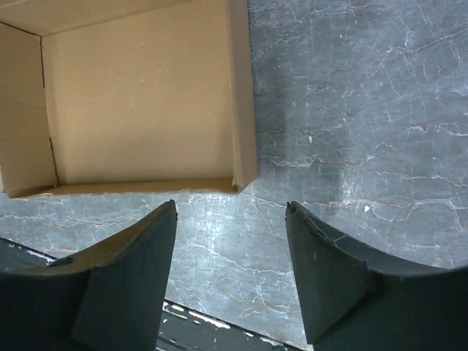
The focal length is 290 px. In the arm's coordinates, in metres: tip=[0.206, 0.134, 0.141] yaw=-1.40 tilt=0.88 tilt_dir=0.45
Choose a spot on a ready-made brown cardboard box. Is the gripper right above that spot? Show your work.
Ready-made brown cardboard box: at (127, 94)
Where the gripper would land: (274, 187)
Offset right in the image ≈ -0.161 m
Offset up in the image ≈ 0.098 m
Image right, in the arm's axes = (cos(yaw), sin(yaw)) = (cos(-1.40), sin(-1.40)) = (0.170, -0.985)
Image up, in the arm's axes = (-sin(yaw), cos(yaw)) = (0.985, 0.170)
Move = offset right × image right + offset up × image up = -0.161 × (0.170, -0.985) + 0.098 × (0.985, 0.170) = (0.069, 0.175) m
Goal = tip + move = (0.206, 0.134) + (0.069, 0.175) = (0.275, 0.309) m
Distance to move = √(0.069² + 0.175²) = 0.188 m
Lined up (within 0.02 m)? 0.188 ≥ 0.02, so no
